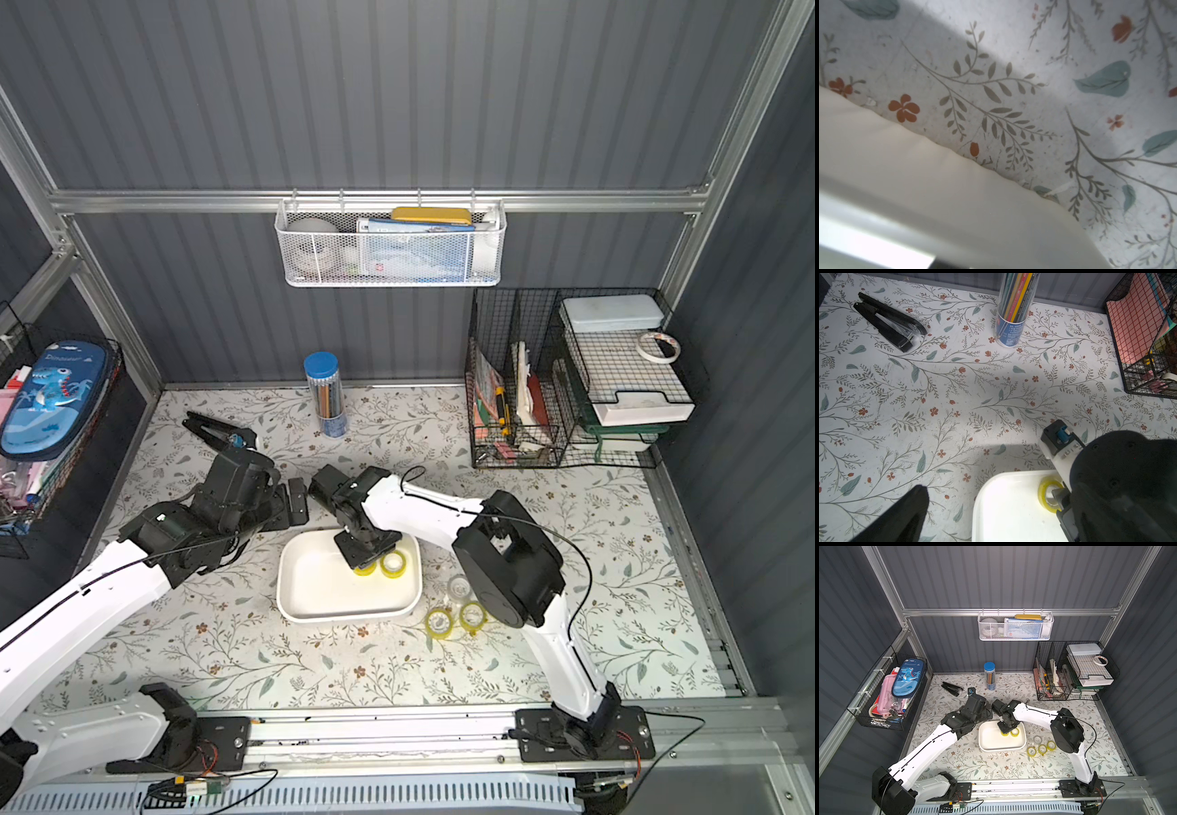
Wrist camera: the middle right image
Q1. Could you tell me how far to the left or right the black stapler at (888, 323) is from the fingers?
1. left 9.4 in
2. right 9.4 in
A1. 1

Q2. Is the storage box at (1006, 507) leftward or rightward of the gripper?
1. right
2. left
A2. 1

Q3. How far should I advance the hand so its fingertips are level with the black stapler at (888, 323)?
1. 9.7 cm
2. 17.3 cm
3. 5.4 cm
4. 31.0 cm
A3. 4

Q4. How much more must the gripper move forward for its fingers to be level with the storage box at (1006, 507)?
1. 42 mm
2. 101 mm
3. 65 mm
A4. 2

